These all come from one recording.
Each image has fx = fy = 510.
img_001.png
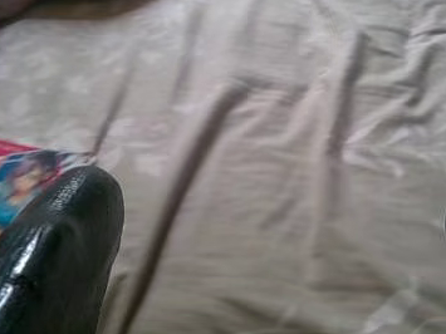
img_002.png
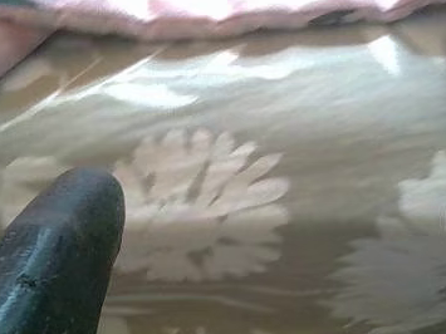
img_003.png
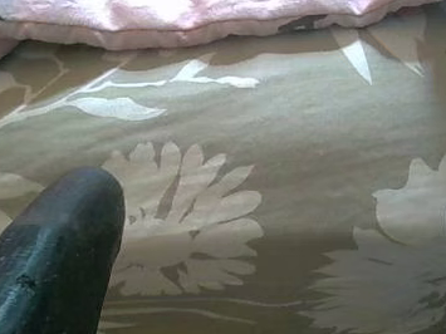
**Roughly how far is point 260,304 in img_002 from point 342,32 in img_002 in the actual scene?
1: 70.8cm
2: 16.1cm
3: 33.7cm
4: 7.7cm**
2: 16.1cm

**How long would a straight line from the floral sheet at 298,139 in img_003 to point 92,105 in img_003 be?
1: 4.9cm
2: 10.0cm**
2: 10.0cm

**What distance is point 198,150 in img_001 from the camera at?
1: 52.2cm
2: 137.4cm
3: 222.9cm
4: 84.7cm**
1: 52.2cm

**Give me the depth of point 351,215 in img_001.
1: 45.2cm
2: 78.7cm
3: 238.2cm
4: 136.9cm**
1: 45.2cm

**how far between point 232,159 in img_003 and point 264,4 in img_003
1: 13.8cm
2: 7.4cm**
2: 7.4cm

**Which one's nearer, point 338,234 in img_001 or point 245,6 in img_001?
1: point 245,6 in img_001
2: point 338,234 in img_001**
2: point 338,234 in img_001

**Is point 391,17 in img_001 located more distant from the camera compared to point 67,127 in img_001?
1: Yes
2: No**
1: Yes

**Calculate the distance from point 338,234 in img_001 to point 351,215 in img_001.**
2.5cm

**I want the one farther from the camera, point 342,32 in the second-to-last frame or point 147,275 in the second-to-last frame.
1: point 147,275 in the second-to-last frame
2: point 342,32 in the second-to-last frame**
1: point 147,275 in the second-to-last frame

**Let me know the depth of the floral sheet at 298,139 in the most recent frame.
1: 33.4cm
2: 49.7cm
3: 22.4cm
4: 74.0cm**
3: 22.4cm

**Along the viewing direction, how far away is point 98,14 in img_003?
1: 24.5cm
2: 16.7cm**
1: 24.5cm

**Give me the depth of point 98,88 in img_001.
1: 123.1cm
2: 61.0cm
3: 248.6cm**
2: 61.0cm

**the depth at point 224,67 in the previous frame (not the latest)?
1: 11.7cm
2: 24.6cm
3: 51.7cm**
2: 24.6cm

